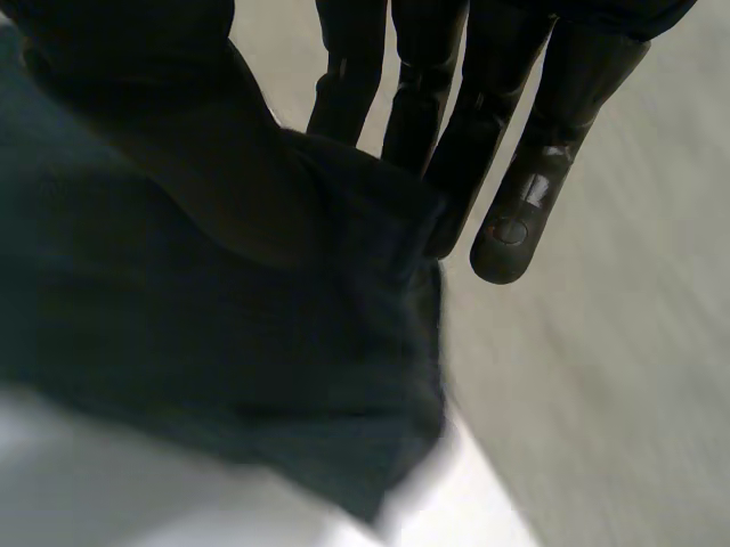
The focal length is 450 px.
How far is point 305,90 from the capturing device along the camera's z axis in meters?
0.692

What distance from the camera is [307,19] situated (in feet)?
2.237

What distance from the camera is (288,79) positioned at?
70.5 centimetres

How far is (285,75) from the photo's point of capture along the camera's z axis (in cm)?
70.6

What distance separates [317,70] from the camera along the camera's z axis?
0.682m

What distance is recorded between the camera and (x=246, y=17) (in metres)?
0.732

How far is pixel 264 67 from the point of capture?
72.4cm
